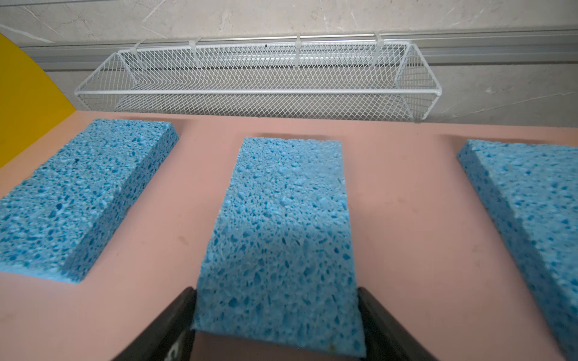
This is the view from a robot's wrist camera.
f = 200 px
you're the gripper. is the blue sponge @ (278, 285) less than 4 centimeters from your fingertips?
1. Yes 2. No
1. Yes
